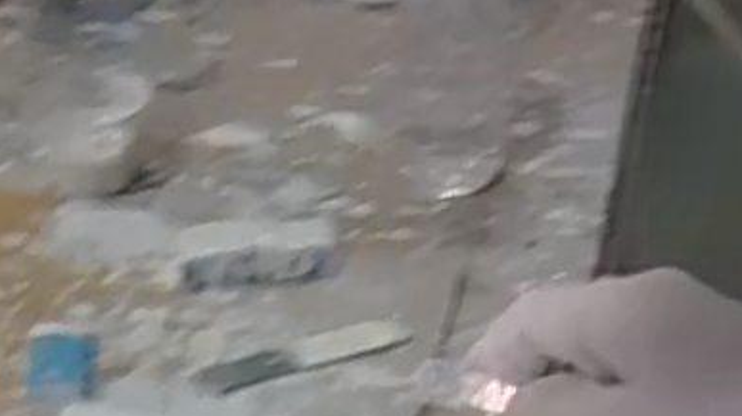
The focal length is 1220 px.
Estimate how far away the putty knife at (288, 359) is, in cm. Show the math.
Opposite edges: (195, 384), (407, 329)
Real size across the line of sight ≈ 9.5 cm
Size in pixels = √((407 − 195)² + (384 − 329)²) = 219 px
Distance from the camera = focal length × real size / size in pixels = 1220 × 9.5 / 219 = 52.9 cm
